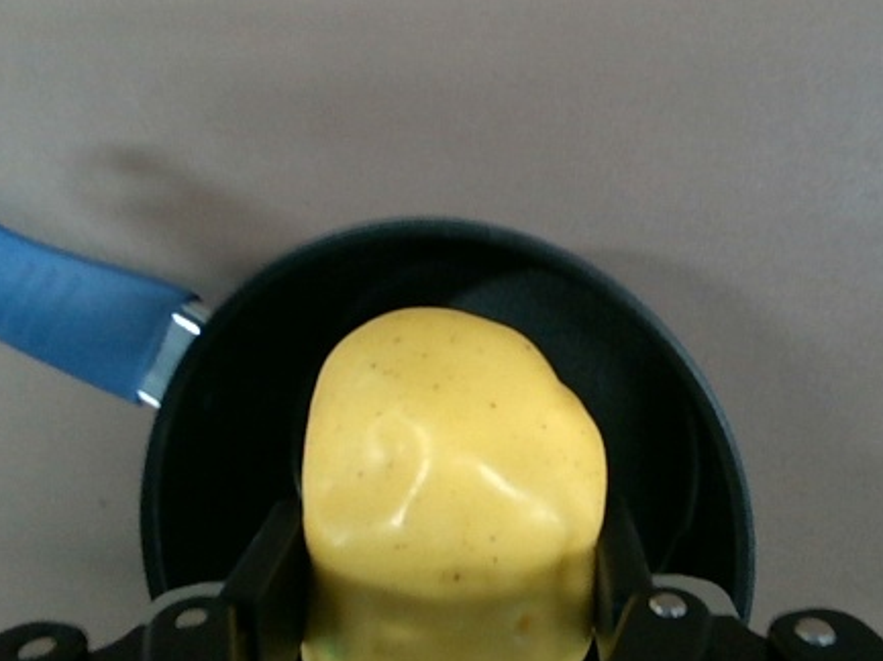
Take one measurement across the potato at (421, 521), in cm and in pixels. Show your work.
Actual size ~ 5.1 cm
Endpoints: (304, 521), (600, 521)
Apparent size = 600 - 304 = 296 px
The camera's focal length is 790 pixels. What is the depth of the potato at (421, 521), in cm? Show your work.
Distance = focal length * actual size / apparent size = 790 * 5.1 / 296 = 13.6 cm
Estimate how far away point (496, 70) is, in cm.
28.9
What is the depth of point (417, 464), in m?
0.129
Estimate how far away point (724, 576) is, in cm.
20.4
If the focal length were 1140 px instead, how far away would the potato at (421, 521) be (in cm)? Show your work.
Distance = focal length * actual size / apparent size = 1140 * 5.1 / 296 = 19.6 cm
